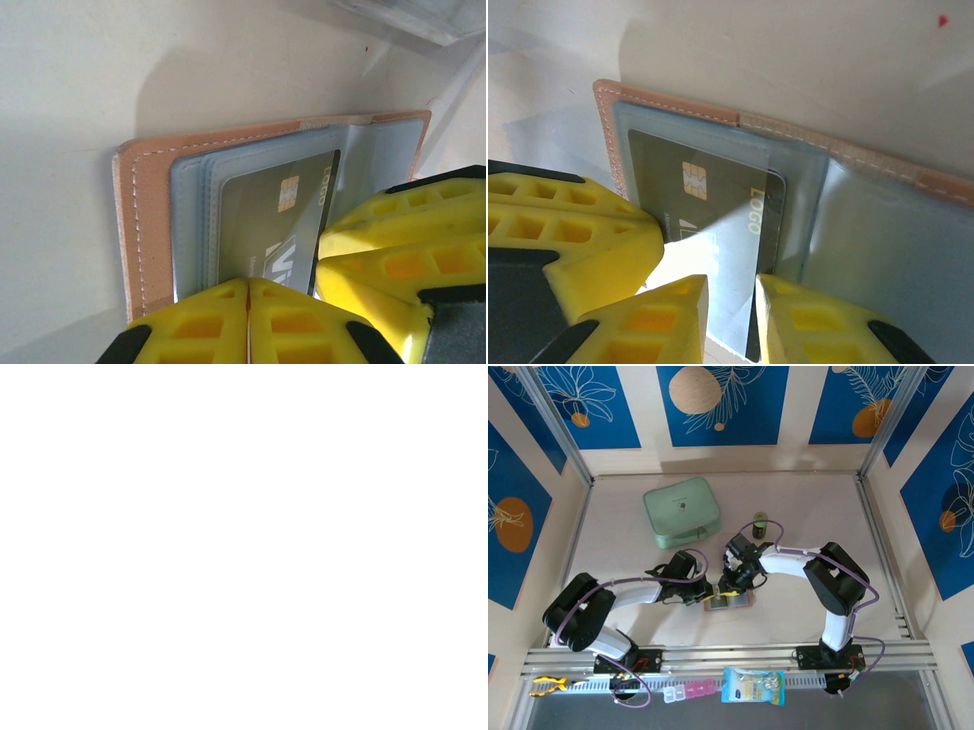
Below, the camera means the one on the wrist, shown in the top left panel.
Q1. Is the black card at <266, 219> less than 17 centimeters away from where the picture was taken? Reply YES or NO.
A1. YES.

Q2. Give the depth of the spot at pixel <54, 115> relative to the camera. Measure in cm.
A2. Around 5.5 centimeters.

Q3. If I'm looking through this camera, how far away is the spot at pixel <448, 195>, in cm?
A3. Around 11.1 centimeters.

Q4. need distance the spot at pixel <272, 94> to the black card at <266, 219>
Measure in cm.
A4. Around 3.8 centimeters.

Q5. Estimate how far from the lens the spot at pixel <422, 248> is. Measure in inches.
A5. Around 3.4 inches.

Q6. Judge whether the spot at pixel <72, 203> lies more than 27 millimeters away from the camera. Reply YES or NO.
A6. YES.

